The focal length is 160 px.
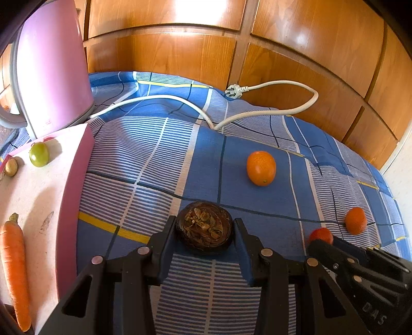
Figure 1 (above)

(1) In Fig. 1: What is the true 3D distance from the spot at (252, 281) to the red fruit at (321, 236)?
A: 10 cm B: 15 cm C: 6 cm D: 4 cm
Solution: A: 10 cm
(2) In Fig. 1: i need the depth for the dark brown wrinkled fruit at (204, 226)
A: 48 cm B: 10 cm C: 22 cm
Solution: B: 10 cm
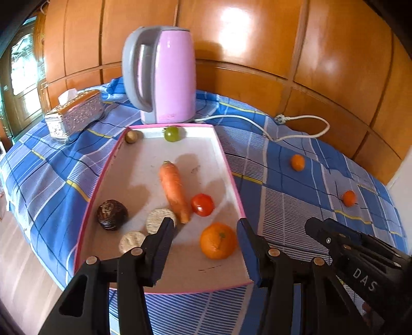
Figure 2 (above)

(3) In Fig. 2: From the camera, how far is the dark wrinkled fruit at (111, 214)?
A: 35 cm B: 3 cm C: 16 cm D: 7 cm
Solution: C: 16 cm
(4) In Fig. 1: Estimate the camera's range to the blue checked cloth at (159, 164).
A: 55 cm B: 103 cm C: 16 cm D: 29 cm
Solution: C: 16 cm
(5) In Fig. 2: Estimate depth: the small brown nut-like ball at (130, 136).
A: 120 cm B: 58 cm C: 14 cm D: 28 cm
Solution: D: 28 cm
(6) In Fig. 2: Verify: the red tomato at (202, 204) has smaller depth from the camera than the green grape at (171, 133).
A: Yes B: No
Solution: A: Yes
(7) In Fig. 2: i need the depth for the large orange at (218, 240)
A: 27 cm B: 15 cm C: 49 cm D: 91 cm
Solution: B: 15 cm
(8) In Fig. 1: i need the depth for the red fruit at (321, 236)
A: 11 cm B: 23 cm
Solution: A: 11 cm
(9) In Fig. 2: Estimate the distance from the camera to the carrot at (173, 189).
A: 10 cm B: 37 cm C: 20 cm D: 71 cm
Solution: C: 20 cm
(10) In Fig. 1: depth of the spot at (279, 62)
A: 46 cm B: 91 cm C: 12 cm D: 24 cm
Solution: D: 24 cm
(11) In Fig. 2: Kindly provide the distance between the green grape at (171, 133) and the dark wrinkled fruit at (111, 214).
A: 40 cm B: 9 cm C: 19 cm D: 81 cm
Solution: C: 19 cm
